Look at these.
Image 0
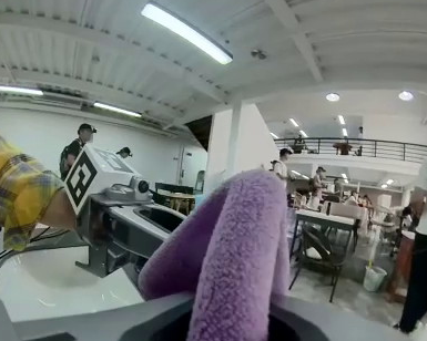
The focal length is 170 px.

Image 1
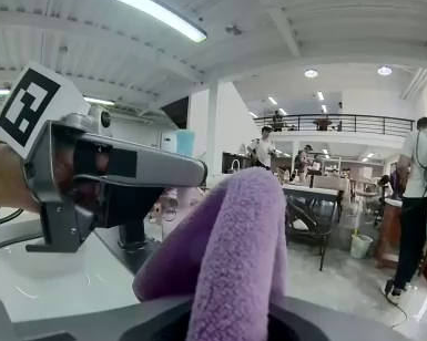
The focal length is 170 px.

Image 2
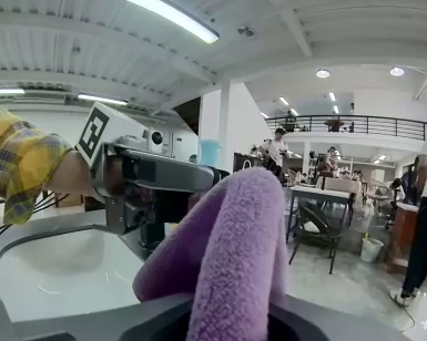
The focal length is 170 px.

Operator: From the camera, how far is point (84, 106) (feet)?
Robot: 13.6ft
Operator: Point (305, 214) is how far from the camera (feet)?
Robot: 4.6ft
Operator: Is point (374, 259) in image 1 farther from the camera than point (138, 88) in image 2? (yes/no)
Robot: no
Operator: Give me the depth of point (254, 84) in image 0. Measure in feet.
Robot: 9.8ft
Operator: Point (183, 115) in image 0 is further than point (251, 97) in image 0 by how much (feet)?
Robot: 5.2ft
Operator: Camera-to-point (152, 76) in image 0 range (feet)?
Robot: 10.1ft
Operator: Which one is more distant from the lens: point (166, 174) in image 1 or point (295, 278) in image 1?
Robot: point (295, 278) in image 1
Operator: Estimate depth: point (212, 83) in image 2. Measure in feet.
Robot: 11.1ft
